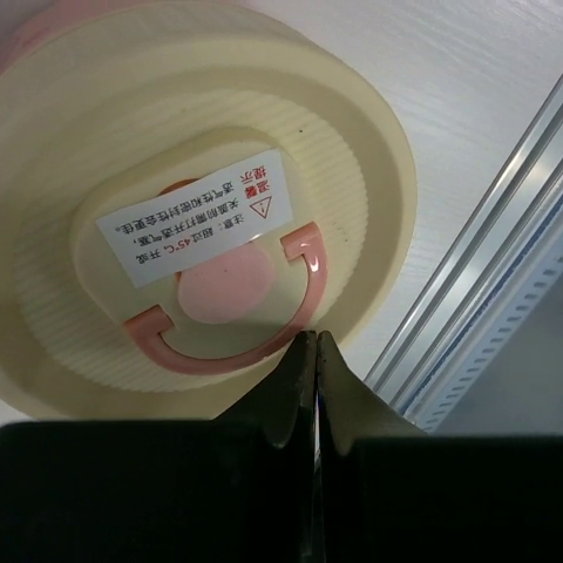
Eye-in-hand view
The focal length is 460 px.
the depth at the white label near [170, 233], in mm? 95 millimeters
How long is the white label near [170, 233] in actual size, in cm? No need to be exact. 4 centimeters
